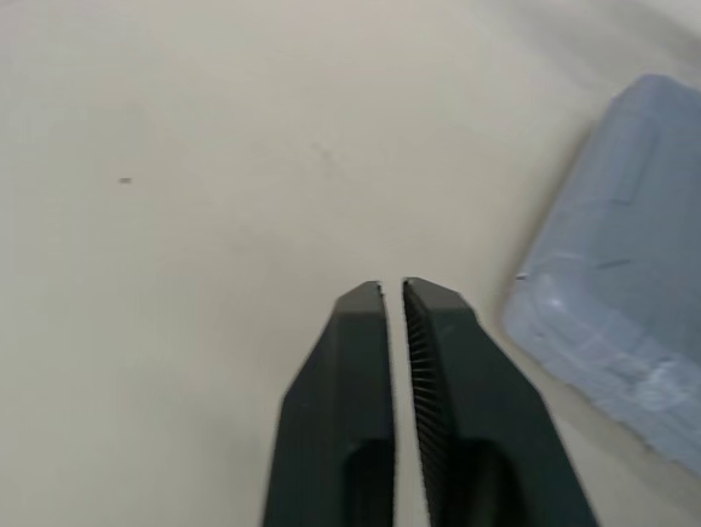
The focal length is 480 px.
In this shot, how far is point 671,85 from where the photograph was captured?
0.262m

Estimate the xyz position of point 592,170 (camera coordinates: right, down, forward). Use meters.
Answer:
(0.117, -0.045, 0.224)

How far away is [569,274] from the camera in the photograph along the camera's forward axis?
17.7cm

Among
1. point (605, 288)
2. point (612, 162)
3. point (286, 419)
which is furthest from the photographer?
point (612, 162)

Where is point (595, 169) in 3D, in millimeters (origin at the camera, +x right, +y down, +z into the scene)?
(119, -46, 224)

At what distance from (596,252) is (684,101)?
0.485ft

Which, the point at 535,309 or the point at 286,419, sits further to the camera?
the point at 535,309

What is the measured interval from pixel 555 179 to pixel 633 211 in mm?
45

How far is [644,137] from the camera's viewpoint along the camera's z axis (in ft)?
0.773

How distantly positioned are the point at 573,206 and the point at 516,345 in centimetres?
7.0

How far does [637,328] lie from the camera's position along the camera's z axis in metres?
0.168

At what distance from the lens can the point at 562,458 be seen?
0.059 m

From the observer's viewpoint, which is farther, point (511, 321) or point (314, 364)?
point (511, 321)

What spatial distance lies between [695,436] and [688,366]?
0.094ft

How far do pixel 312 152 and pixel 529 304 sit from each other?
10.9 cm

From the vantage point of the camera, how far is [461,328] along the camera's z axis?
0.234 ft

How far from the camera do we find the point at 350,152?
0.208m

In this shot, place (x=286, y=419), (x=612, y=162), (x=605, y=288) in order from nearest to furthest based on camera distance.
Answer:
(x=286, y=419)
(x=605, y=288)
(x=612, y=162)

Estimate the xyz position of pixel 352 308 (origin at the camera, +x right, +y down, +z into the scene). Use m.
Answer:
(0.000, 0.007, 0.080)

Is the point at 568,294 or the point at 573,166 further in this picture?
the point at 573,166

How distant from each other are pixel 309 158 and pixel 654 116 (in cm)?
18.9

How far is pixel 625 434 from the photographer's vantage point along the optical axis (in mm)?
177

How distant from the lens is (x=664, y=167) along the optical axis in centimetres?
22.6
